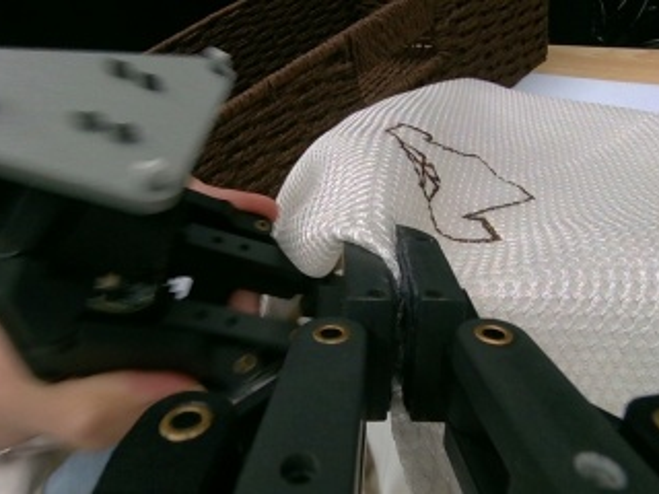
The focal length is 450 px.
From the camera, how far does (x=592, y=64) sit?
1.257 feet

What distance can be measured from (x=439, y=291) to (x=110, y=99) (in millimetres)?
81

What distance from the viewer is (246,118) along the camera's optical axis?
253mm

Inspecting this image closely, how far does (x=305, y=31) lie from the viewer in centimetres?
53.5

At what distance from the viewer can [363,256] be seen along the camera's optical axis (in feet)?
0.317

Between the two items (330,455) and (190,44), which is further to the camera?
(190,44)

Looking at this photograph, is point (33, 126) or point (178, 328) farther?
point (178, 328)

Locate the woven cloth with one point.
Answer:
(635,235)

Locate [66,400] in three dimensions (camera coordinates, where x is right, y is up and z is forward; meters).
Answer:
(-0.072, -0.042, 0.126)

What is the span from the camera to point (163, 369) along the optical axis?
0.436 ft

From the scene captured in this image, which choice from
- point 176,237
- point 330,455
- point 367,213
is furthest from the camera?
point 176,237

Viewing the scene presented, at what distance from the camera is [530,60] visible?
1.299 feet

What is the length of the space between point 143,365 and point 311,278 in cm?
5.9

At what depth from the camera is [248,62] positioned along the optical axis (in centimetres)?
50.9

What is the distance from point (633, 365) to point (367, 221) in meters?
0.079

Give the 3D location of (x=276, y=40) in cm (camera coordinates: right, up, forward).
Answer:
(-6.0, 24.0, 52.0)

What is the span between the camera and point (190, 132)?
103mm

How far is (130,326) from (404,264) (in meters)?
0.081
